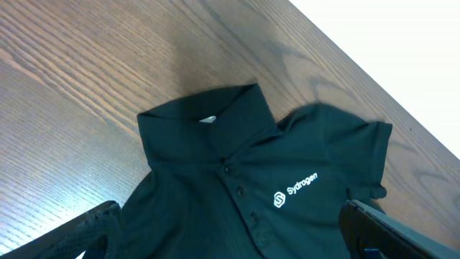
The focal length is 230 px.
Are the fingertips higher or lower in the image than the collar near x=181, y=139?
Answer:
lower
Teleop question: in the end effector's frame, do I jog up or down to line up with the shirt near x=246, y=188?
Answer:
down
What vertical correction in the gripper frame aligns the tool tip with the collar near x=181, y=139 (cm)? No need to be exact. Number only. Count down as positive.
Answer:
8
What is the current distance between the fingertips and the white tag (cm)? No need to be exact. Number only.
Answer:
26
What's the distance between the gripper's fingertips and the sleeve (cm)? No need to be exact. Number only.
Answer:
41
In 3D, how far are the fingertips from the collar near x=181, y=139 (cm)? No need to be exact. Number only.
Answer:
24
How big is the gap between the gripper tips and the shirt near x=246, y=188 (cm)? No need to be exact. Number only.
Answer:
26
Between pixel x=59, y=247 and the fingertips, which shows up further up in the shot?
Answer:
the fingertips
